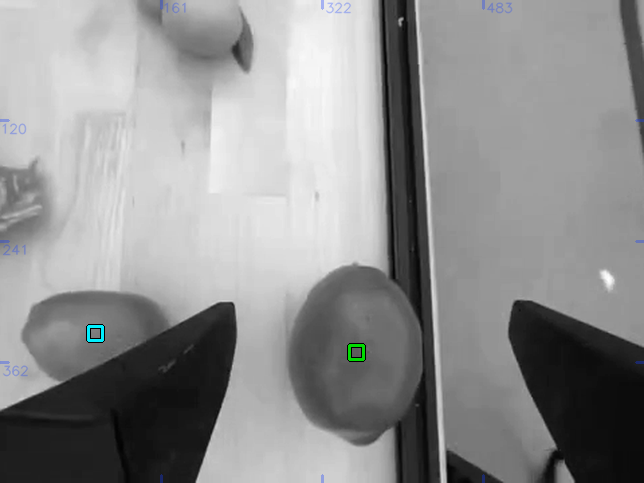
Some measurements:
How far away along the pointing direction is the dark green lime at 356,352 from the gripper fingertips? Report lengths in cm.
7.8

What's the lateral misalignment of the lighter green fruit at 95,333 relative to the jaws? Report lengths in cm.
12.0 left

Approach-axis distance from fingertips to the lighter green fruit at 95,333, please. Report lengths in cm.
7.8

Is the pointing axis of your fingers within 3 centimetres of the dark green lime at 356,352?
no

